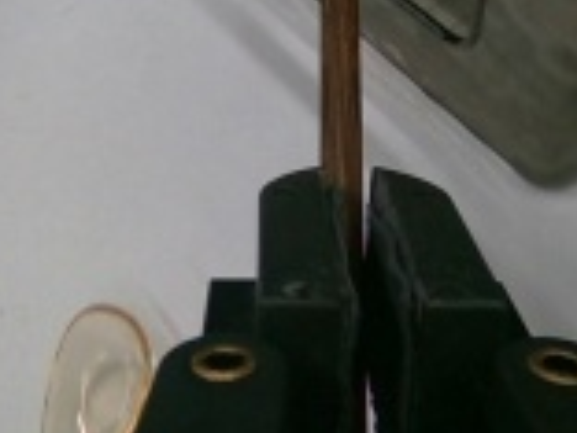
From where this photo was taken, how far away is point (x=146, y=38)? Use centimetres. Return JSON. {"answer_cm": 25.8}
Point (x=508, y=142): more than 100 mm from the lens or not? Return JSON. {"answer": true}
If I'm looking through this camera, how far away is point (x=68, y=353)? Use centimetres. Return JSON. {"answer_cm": 20.9}
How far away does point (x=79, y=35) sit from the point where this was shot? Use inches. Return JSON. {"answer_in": 10.3}
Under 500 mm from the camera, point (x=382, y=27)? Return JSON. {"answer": true}
